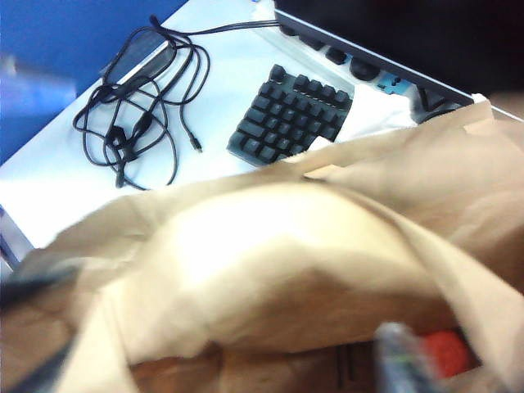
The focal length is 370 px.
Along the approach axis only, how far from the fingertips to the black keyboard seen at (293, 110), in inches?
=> 16in
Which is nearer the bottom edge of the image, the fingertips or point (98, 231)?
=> the fingertips
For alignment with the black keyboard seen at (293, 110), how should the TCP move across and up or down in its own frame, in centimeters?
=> 4cm right and 8cm down
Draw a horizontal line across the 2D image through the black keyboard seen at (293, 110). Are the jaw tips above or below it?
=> below
